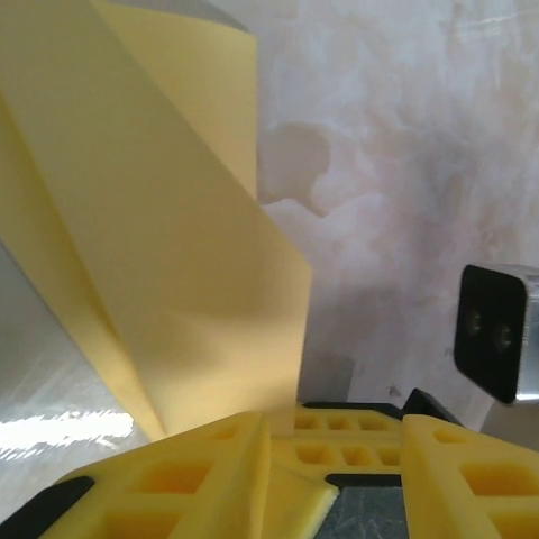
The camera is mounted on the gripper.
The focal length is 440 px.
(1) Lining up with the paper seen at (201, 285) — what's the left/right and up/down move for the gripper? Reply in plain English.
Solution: Jog 36 millimeters to the left and 18 millimeters up.
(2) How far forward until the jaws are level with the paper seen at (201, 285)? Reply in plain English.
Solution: Looks like 34 millimeters.
